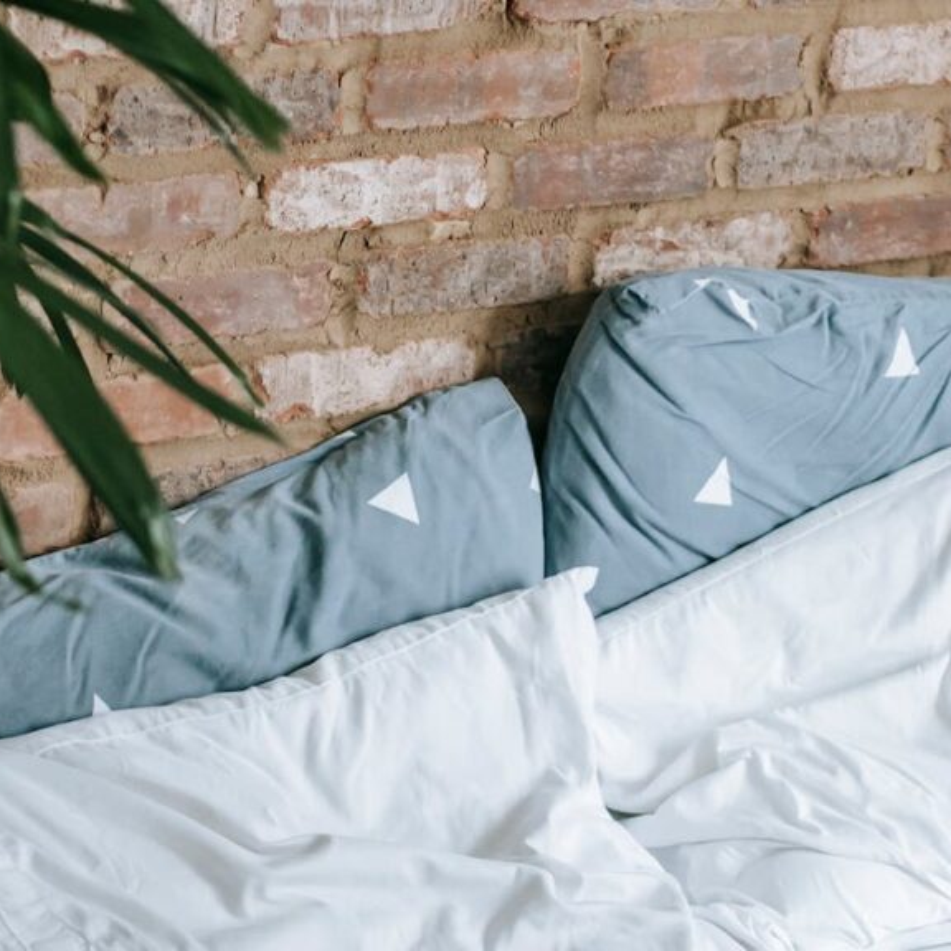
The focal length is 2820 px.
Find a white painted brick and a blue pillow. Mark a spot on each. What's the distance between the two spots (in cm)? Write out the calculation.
White painted brick: pixel (378, 192), depth: about 249.7 cm
Blue pillow: pixel (215, 618), depth: about 238.2 cm
Gap across the image: about 39.5 cm
Depth gap = 249.7 - 238.2 = 11.5 cm
Distance = sqrt(gap across the image^2 + depth gap^2) = sqrt(39.5^2 + 11.5^2) = 41.1 cm
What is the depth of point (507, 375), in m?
2.63
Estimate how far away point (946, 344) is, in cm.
268.1
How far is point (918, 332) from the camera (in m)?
2.67
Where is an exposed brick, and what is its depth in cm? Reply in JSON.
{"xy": [129, 406], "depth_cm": 246.0}
